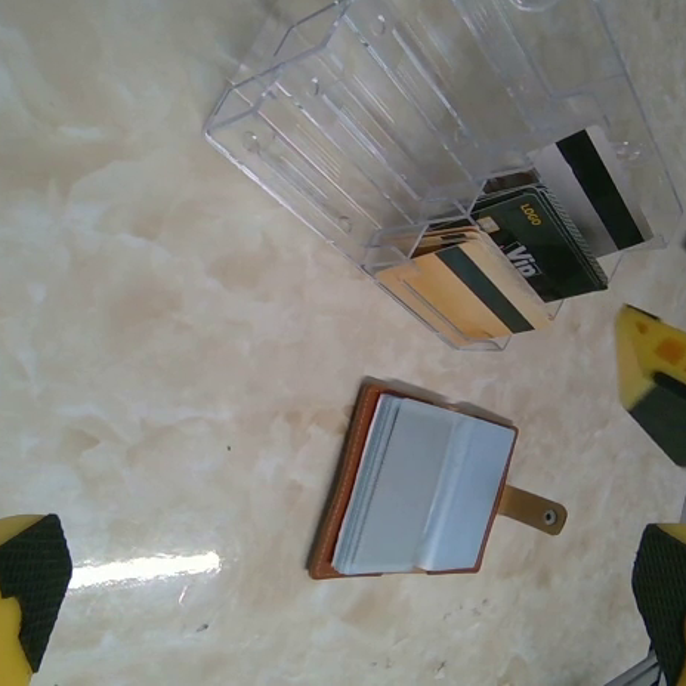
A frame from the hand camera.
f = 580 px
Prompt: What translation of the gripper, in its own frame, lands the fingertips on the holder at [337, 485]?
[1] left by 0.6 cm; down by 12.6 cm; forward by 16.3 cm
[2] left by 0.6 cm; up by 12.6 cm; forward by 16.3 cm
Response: 1

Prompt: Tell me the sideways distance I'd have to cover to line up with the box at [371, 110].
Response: right by 0.9 cm

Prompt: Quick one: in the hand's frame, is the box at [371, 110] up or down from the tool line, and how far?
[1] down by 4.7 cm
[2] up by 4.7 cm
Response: 2

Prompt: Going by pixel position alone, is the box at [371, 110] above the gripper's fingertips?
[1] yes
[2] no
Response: 1

